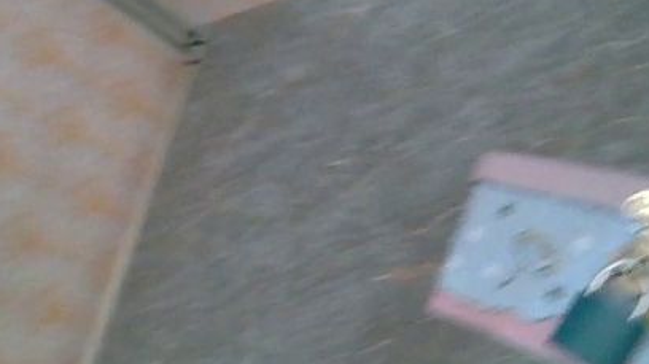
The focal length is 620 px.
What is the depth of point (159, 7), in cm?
81.9
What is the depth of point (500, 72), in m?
0.457
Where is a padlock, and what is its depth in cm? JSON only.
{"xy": [600, 331], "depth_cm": 21.8}
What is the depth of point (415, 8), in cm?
54.6
